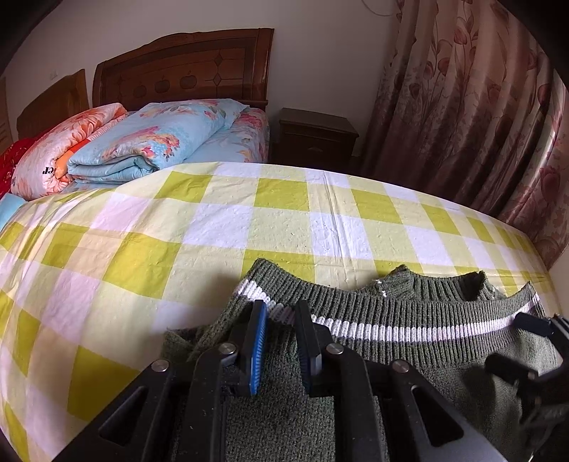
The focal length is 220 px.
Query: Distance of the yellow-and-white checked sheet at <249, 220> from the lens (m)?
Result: 0.202
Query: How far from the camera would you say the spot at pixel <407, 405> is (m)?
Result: 0.045
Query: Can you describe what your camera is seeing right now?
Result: Black gripper jaws are over a dark knitted garment with a pale stripe, lying on a checked sheet, with a wooden headboard, folded bedding and a curtain in the background.
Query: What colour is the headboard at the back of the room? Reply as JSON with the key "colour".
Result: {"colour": "brown"}
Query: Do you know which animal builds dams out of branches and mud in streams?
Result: The beaver
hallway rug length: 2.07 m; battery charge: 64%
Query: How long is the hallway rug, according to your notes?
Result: 2.07 m
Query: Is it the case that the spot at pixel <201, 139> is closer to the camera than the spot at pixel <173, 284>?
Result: No.
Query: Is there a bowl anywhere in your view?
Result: No, I don't see a bowl.
